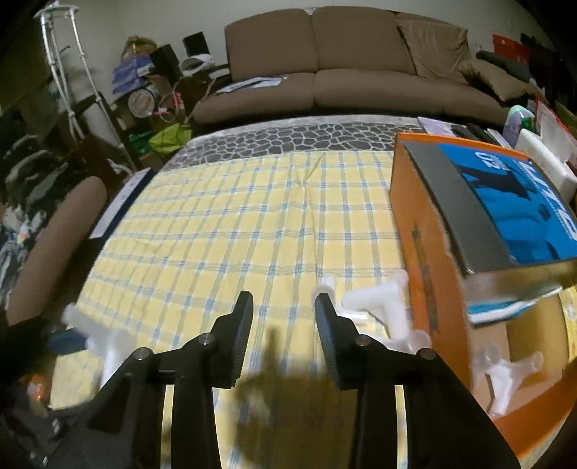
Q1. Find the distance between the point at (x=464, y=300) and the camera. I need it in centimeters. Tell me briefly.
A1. Around 8.1 cm.

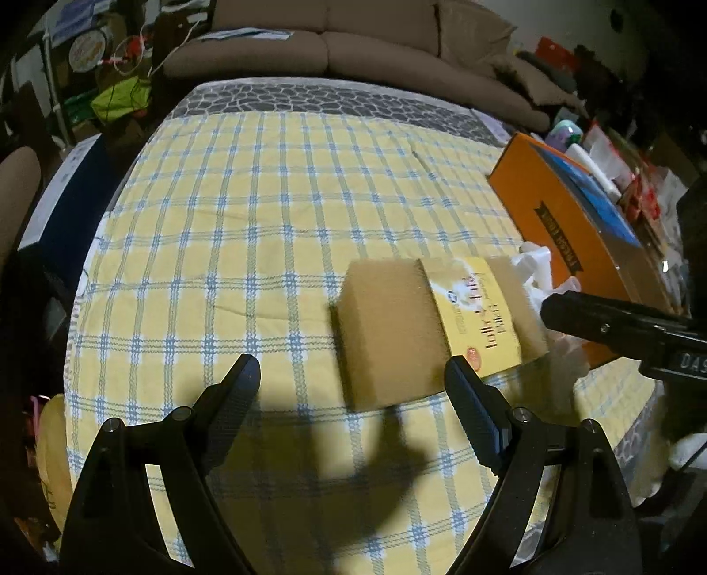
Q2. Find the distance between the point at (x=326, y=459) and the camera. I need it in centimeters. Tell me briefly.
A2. Around 13.8 cm.

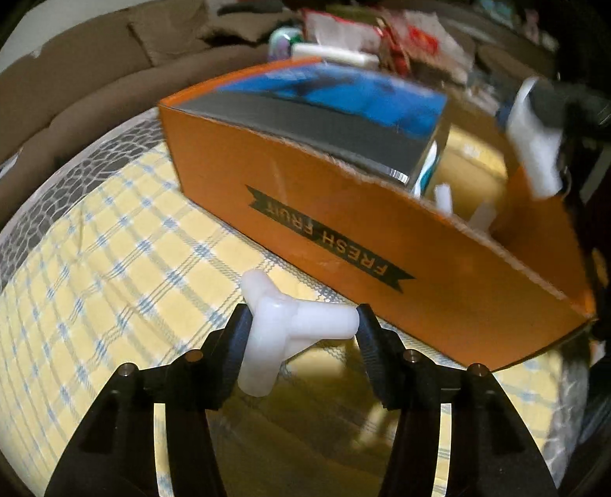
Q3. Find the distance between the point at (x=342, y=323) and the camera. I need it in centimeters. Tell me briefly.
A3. Around 11.0 cm.

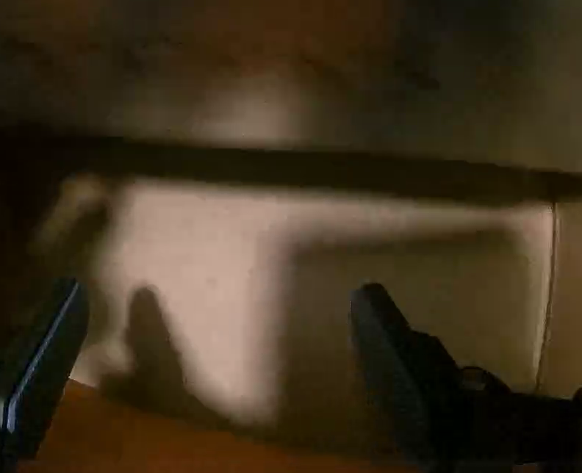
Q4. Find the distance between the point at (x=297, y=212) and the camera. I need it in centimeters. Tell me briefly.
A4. Around 15.3 cm.

